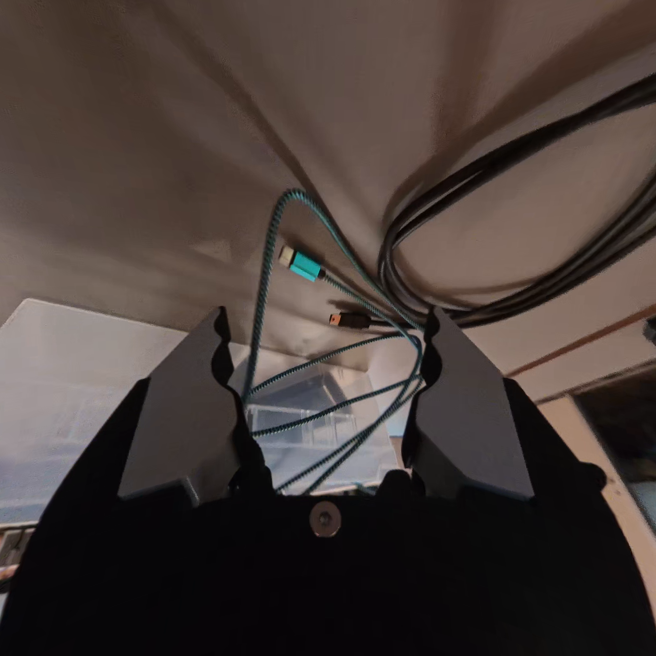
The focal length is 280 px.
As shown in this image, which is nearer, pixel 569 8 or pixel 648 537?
pixel 569 8

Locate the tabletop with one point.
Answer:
(177, 141)

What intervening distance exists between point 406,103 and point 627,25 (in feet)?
0.223

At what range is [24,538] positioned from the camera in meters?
1.985

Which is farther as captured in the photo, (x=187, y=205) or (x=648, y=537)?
(x=648, y=537)

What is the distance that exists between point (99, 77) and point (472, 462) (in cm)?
15.0

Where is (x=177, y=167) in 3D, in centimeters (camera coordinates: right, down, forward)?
(-5.9, -6.3, 10.8)

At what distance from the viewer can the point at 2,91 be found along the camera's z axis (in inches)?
3.31

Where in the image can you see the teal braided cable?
[265, 295]

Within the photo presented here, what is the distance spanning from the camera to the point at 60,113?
9.0 centimetres

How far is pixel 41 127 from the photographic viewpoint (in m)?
0.093

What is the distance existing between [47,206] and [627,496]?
4304mm

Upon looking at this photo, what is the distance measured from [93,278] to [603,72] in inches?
9.36

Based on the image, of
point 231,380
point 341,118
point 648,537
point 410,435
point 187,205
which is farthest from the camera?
point 648,537

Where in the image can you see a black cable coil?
[497,249]

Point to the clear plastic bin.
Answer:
(70, 372)

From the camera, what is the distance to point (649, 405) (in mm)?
2673

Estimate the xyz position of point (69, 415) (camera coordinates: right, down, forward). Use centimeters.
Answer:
(-12.8, 4.3, 13.6)

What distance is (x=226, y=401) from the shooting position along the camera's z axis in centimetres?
7.9

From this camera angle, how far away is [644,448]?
266.4 cm

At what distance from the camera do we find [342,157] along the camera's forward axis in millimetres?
111
